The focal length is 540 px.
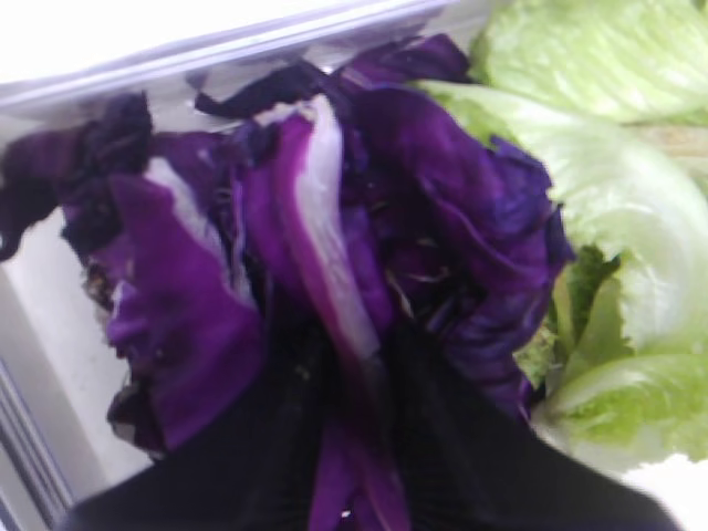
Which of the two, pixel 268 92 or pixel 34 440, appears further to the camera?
pixel 34 440

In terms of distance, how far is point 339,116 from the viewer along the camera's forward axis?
112 millimetres

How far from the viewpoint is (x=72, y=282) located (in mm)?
132

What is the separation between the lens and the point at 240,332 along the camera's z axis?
109 millimetres

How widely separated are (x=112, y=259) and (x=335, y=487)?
2.52 inches

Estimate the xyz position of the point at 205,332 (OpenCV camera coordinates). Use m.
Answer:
(-0.030, 0.018, 0.109)

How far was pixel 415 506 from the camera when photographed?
0.311 ft

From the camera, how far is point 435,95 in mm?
94

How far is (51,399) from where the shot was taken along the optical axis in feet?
0.46

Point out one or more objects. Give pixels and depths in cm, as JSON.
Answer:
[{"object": "cabbage", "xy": [332, 277], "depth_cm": 10.0}]

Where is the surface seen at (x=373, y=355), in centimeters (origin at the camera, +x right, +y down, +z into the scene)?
(0.4, 2.3, 10.6)

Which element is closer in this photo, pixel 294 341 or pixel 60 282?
pixel 294 341

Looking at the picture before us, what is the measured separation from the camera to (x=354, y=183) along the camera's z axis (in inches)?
4.62

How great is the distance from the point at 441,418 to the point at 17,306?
0.11 metres

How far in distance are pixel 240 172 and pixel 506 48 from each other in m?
0.06

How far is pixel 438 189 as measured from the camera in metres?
0.10

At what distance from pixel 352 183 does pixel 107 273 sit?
0.171ft

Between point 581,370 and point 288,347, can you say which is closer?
point 288,347
